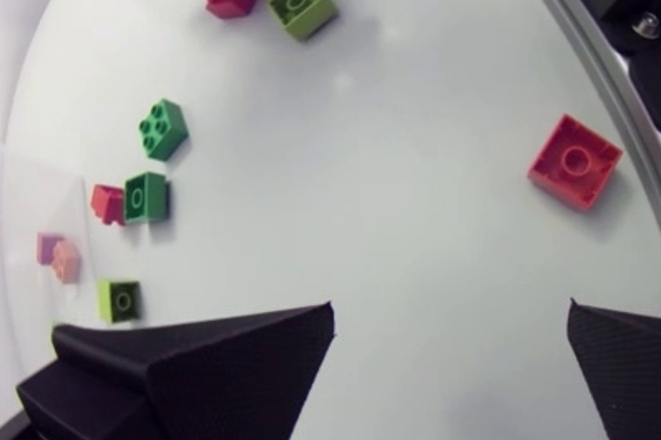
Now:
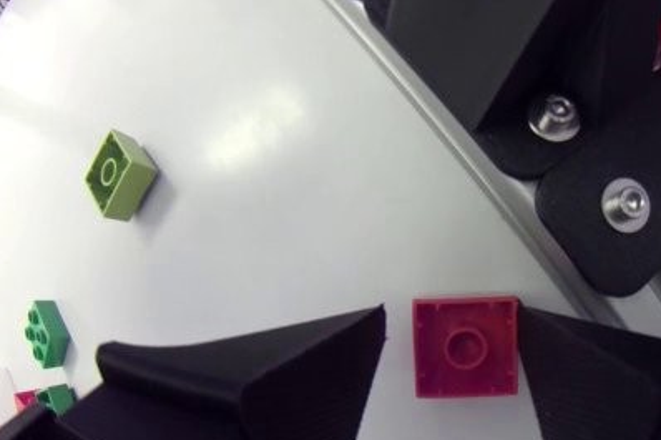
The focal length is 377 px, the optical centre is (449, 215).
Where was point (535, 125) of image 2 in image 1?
[636, 26]
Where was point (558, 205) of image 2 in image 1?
[642, 70]
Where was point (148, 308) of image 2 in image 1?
[296, 108]
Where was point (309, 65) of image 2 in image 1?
out of view
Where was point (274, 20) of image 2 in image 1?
out of view
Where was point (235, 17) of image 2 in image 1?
out of view
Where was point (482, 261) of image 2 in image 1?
[580, 120]
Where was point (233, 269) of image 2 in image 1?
[391, 87]
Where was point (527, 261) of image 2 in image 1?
[610, 129]
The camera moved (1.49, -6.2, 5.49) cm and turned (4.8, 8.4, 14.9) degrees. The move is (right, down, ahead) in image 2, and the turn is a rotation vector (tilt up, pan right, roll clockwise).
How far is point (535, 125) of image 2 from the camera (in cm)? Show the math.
In image 1: (636, 26)
Lens distortion: too large to triangulate
Depth by eye ≈ 9.4 cm
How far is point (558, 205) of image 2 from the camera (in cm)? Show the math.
In image 1: (642, 70)
Lens distortion: too large to triangulate
Depth by eye ≈ 9.3 cm
